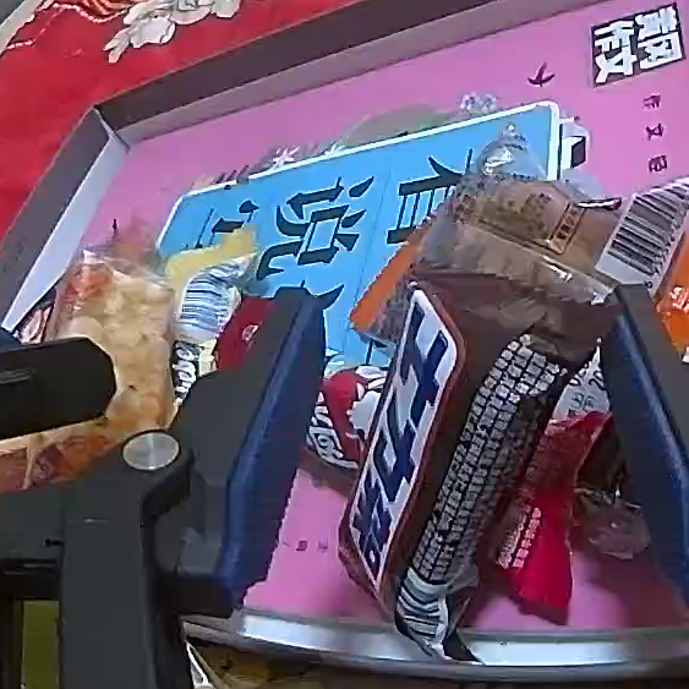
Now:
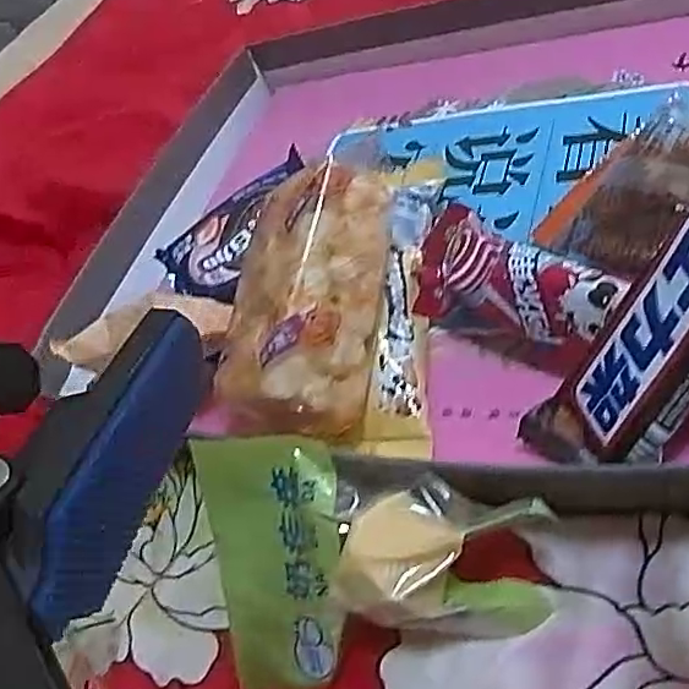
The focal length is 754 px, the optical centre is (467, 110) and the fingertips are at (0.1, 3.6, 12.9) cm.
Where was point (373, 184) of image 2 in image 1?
[147, 275]
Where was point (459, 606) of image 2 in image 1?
out of view
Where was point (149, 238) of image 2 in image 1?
[0, 328]
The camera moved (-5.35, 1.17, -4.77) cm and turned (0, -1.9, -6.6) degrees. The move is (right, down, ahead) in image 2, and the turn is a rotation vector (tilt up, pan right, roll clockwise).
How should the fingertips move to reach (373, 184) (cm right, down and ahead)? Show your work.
Same point in image 1: (147, 275)
Lens distortion: too large to triangulate
Estimated depth ~ 23.3 cm
Right of the camera = (x - centre x) * depth / focal length = (373 - 467) * 23.3 / 754 = -2.9 cm
Down from the camera = (y - centre y) * depth / focal length = (184 - 110) * 23.3 / 754 = 2.3 cm
From the fingertips = (right, down, depth) - fingertips = (-2.9, 2.3, 23.3) - (0.1, 3.6, 12.9) = (-3.0, -1.3, 10.4) cm
If I closed now, would that point be between the fingertips? no
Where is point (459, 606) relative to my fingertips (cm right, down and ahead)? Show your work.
Same point in image 1: out of view, so can't triangulate
Estimated depth ~ 14.8 cm
Right of the camera ~ -0.2 cm
Down from the camera ~ 11.5 cm
From the fingertips = (right, down, depth) - fingertips = (-0.2, 11.5, 14.8) - (0.1, 3.6, 12.9) = (-0.3, 7.9, 1.9) cm
If I closed now, would that point be between the fingertips? no
